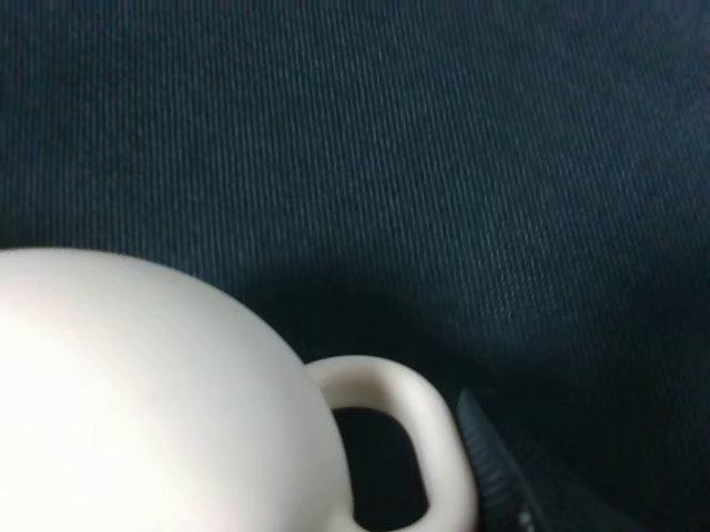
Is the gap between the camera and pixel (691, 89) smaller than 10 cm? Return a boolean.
false
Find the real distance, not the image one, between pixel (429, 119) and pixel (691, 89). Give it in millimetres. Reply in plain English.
A string stretched from pixel (429, 119) to pixel (691, 89) would measure 77 mm.
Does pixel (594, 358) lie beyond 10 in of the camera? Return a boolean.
false
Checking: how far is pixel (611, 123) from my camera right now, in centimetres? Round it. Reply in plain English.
From the lens, pixel (611, 123) is about 19 cm away.
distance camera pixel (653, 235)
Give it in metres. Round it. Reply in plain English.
The camera sees pixel (653, 235) at a depth of 0.18 m.
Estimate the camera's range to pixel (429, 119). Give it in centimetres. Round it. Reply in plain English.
In camera coordinates, pixel (429, 119) has a depth of 19 cm.
